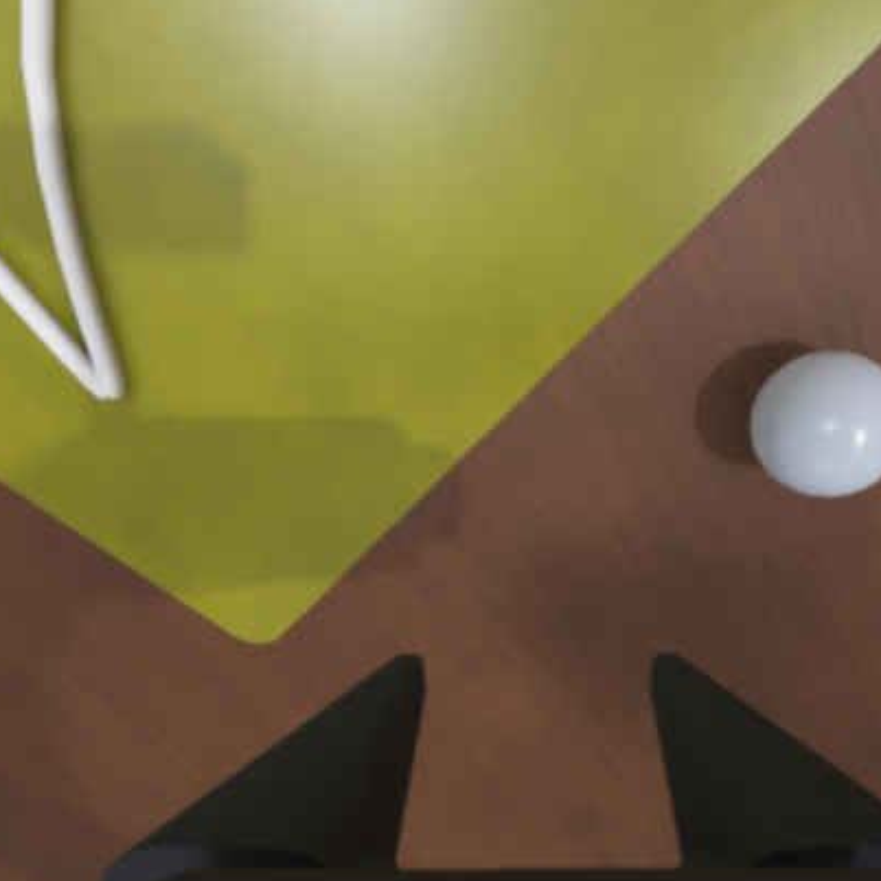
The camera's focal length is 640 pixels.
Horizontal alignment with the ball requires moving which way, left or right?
Right
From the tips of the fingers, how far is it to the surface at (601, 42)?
16.0 cm
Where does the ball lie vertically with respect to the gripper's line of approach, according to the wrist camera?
Up by 2.8 cm
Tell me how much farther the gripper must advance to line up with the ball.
6.5 cm
